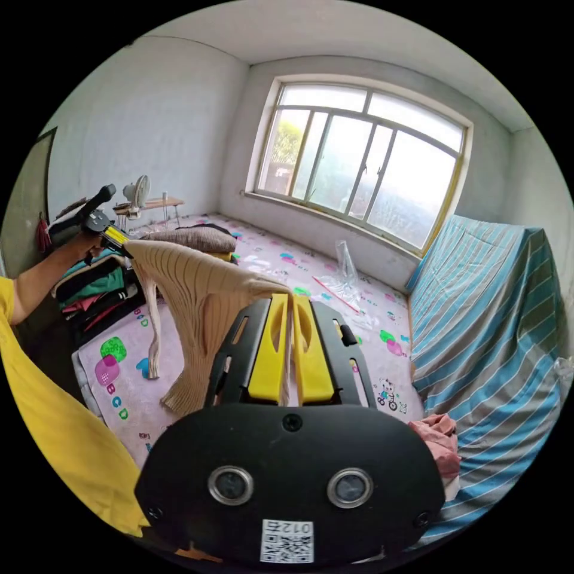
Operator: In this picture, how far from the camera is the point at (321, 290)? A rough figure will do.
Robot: Around 1.3 meters.
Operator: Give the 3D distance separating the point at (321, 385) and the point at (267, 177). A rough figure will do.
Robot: Around 2.6 meters.
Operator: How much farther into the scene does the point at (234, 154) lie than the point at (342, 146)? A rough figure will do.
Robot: Around 0.4 meters.
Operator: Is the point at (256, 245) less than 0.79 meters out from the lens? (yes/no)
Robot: No.
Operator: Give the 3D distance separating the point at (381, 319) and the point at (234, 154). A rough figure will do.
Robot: Around 2.7 meters.
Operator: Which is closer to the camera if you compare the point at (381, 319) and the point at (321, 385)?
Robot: The point at (321, 385).
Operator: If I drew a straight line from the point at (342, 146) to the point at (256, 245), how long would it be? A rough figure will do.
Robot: Around 1.5 meters.
